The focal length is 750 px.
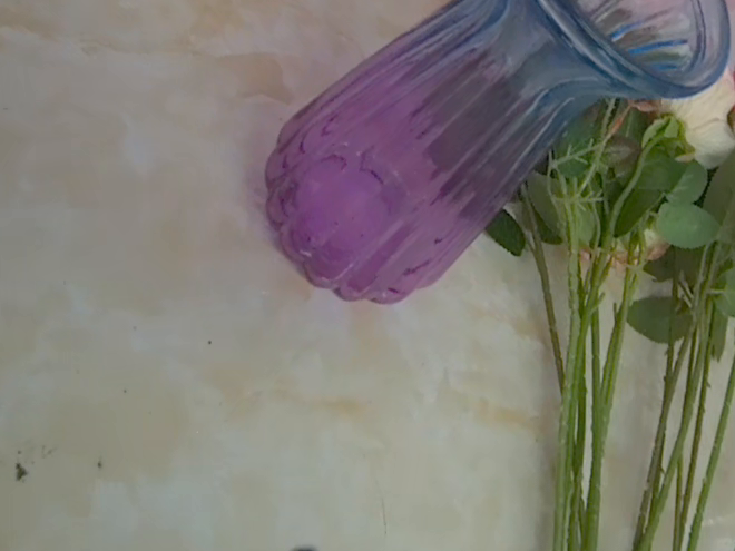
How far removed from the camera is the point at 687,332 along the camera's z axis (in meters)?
0.489

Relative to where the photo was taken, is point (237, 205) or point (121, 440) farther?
point (237, 205)

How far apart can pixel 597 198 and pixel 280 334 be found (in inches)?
8.06

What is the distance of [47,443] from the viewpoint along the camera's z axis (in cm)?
32.9

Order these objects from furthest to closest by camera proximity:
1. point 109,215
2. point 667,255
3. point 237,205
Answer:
point 667,255, point 237,205, point 109,215

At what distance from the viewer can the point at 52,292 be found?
1.133 ft

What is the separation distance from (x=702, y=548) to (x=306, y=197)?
1.060ft

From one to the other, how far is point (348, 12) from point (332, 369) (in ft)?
0.676

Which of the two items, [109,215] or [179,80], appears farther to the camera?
[179,80]

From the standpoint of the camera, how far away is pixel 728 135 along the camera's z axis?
0.460 metres

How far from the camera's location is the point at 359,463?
0.378 m

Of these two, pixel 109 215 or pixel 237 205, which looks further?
pixel 237 205

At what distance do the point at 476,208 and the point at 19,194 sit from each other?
0.188 metres

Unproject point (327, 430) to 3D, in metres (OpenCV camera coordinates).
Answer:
(-0.014, 0.065, 0.377)

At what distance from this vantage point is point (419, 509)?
38.5 centimetres

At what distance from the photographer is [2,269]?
0.340 meters

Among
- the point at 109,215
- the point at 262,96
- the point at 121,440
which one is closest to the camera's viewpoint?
the point at 121,440

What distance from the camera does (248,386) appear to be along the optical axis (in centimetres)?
36.7

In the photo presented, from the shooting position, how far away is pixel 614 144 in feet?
1.397

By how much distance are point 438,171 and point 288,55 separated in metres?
0.168

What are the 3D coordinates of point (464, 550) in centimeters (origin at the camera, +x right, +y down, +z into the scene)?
(5.2, 12.5, 38.8)

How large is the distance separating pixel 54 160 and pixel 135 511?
14.2 centimetres

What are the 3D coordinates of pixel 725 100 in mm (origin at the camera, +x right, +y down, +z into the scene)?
(238, -108, 454)
